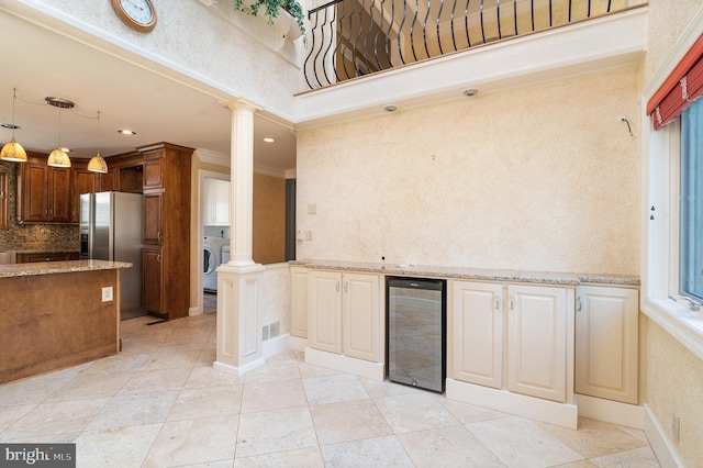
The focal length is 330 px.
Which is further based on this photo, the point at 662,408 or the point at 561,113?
the point at 561,113

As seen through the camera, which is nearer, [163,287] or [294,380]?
[294,380]

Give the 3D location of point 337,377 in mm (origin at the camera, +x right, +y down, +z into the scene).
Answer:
(-120, 1254, 2906)

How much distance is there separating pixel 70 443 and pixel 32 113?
3295 millimetres

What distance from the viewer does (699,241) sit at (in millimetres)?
1650

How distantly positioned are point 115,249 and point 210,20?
3601 mm

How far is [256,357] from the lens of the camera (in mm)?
3129

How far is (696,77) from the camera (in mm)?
1366

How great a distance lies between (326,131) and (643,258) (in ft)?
9.62

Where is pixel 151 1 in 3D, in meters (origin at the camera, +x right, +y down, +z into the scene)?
(-1.38, -1.60, 2.28)

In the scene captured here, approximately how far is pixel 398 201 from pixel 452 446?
2056mm

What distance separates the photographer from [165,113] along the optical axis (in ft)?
11.1

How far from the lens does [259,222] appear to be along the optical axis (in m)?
6.04

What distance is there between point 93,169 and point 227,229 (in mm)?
3195

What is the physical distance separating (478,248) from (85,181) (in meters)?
6.32

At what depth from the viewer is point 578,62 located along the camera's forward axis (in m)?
2.37

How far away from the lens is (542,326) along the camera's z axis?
2.22 metres

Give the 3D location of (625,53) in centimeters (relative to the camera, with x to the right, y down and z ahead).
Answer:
(184, -121, 223)

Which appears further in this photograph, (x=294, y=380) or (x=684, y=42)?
(x=294, y=380)

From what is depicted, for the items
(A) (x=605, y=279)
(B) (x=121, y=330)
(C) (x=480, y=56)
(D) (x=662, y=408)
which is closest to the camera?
(D) (x=662, y=408)

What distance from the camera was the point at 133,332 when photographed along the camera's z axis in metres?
4.18

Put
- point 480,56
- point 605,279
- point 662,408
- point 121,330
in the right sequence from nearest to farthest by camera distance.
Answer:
point 662,408
point 605,279
point 480,56
point 121,330

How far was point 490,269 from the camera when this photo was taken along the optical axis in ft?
9.04
